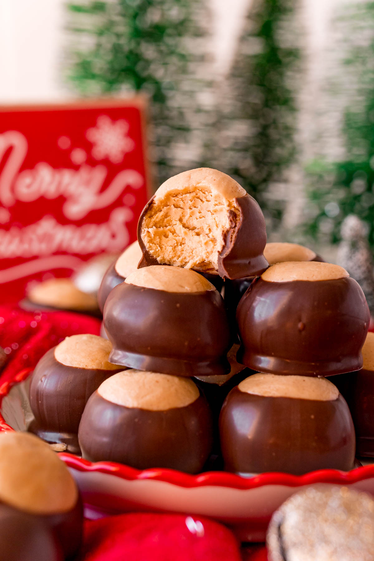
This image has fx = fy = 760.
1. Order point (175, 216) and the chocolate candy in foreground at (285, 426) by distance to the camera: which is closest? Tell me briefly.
Closer: the chocolate candy in foreground at (285, 426)
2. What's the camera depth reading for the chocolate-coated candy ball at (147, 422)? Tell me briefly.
18 centimeters.
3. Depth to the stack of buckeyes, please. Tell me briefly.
19 centimeters.
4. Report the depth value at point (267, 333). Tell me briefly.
Point (267, 333) sits about 19 centimeters away.
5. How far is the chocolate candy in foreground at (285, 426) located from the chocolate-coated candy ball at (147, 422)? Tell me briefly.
Roughly 3 centimeters in a straight line.
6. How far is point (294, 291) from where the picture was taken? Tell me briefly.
The camera is 19 centimeters from point (294, 291).
